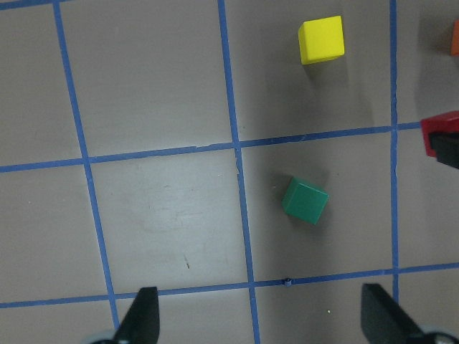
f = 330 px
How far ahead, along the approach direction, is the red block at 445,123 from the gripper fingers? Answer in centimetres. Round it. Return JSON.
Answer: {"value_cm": 21}
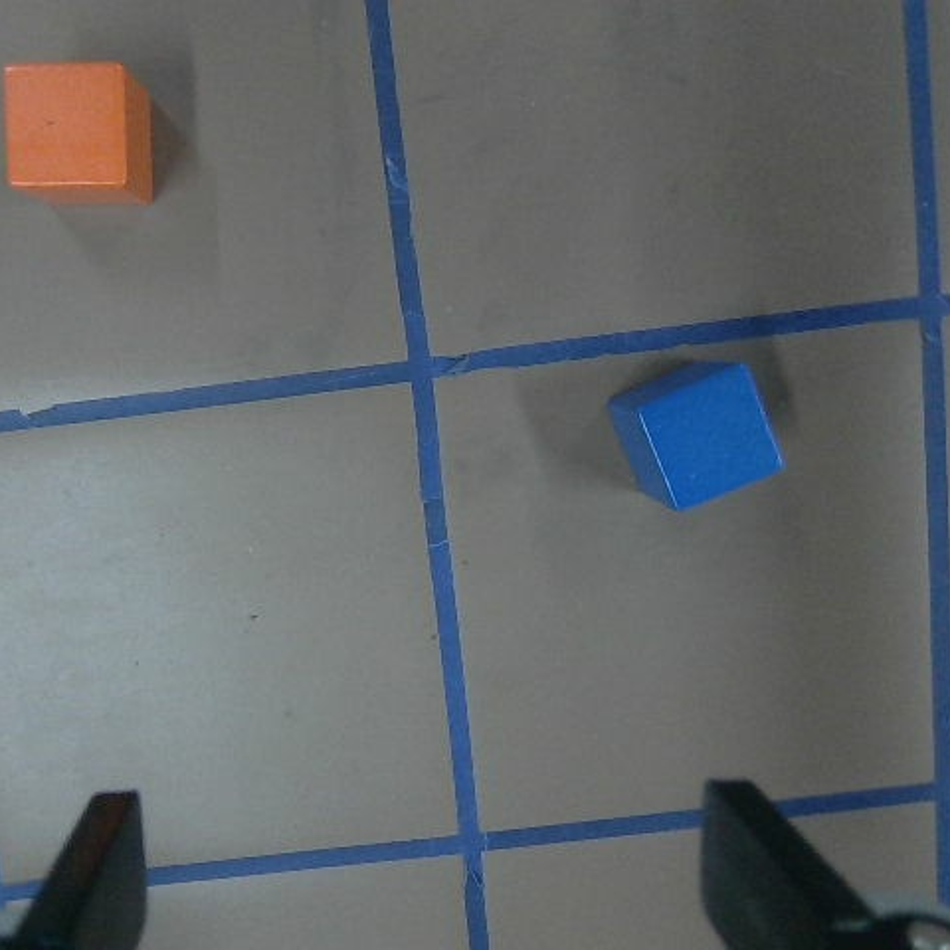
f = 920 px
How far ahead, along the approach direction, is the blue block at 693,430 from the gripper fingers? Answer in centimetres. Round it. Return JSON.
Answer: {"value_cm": 23}
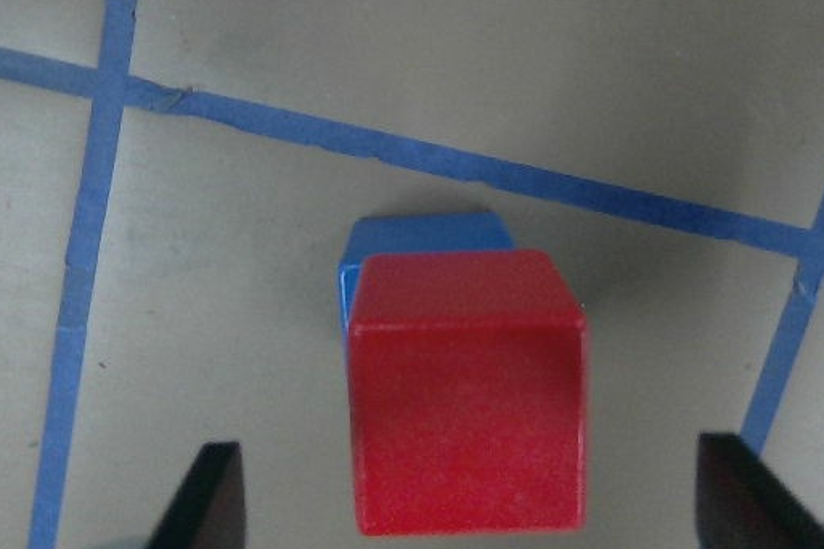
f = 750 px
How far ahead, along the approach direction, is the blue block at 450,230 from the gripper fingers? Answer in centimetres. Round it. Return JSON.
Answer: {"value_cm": 7}
